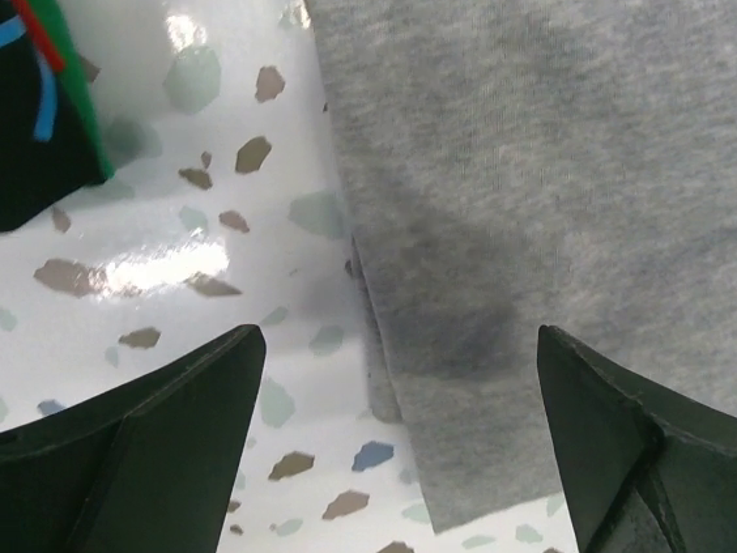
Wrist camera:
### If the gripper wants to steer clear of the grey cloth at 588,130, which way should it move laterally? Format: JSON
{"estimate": "left"}

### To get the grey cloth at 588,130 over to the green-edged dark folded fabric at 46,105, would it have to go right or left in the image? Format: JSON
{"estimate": "left"}

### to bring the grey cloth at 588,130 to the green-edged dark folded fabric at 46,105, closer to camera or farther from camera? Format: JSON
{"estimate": "closer"}

